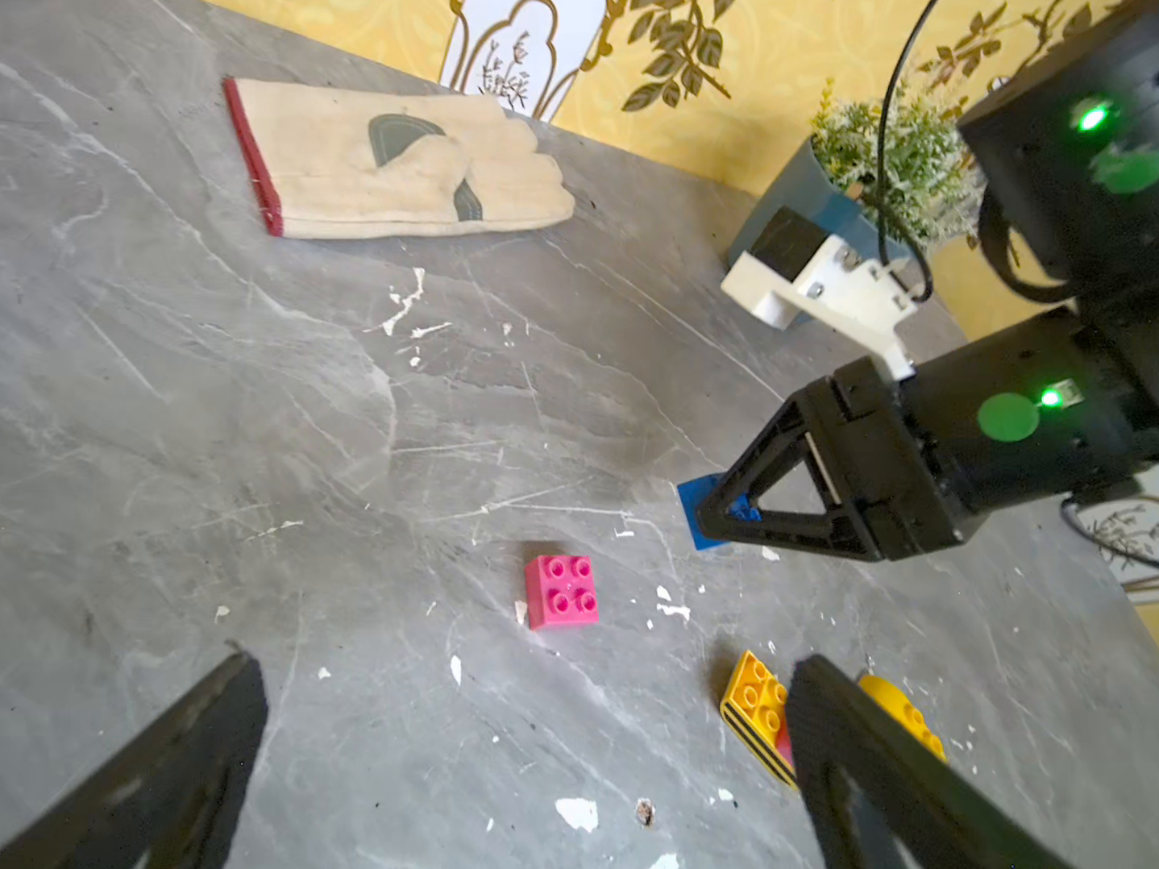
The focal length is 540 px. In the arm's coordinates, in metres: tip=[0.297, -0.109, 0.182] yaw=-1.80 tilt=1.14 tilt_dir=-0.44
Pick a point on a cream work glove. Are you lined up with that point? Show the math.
Cream work glove: at (402, 160)
Where the gripper would land if lowered straight down: (344, 748)
Gap right in the picture ≈ -0.025 m, ignoring height (the point only appears right of the landing spot because of the viewpoint)
Gap up in the picture ≈ 0.336 m
Picture right, in the arm's axes = (cos(yaw), sin(yaw)) = (cos(-1.80), sin(-1.80)) = (-0.227, -0.974)
Picture up, in the arm's axes = (-sin(yaw), cos(yaw)) = (0.974, -0.227)
Move = gap right * picture right + gap up * picture up = -0.025 * (-0.227, -0.974) + 0.336 * (0.974, -0.227) = (0.333, -0.052) m
Goal = tip + move = (0.297, -0.109) + (0.333, -0.052) = (0.630, -0.161) m
Distance to move = sqrt(0.333^2 + (-0.052)^2) = 0.337 m
Lined up (within 0.02 m)? 0.337 >= 0.02, so no
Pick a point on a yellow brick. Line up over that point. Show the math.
Yellow brick: at (755, 699)
Where the gripper would land if lowered straight down: (344, 748)
Gap right in the picture ≈ 0.205 m
Gap up in the picture ≈ 0.024 m
Picture right, in the arm's axes = (cos(yaw), sin(yaw)) = (cos(-1.80), sin(-1.80)) = (-0.227, -0.974)
Picture up, in the arm's axes = (-sin(yaw), cos(yaw)) = (0.974, -0.227)
Move = gap right * picture right + gap up * picture up = 0.205 * (-0.227, -0.974) + 0.024 * (0.974, -0.227) = (-0.023, -0.205) m
Goal = tip + move = (0.297, -0.109) + (-0.023, -0.205) = (0.274, -0.314) m
Distance to move = sqrt((-0.023)^2 + (-0.205)^2) = 0.206 m
Lined up already (within 0.02 m)? 0.206 >= 0.02, so no
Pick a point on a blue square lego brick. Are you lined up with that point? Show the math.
Blue square lego brick: at (693, 496)
Where the gripper would land if lowered straight down: (344, 748)
Gap right in the picture ≈ 0.130 m
Gap up in the picture ≈ 0.093 m
Picture right, in the arm's axes = (cos(yaw), sin(yaw)) = (cos(-1.80), sin(-1.80)) = (-0.227, -0.974)
Picture up, in the arm's axes = (-sin(yaw), cos(yaw)) = (0.974, -0.227)
Move = gap right * picture right + gap up * picture up = 0.130 * (-0.227, -0.974) + 0.093 * (0.974, -0.227) = (0.061, -0.148) m
Goal = tip + move = (0.297, -0.109) + (0.061, -0.148) = (0.358, -0.257) m
Distance to move = sqrt(0.061^2 + (-0.148)^2) = 0.160 m
Lined up (within 0.02 m)? 0.160 >= 0.02, so no
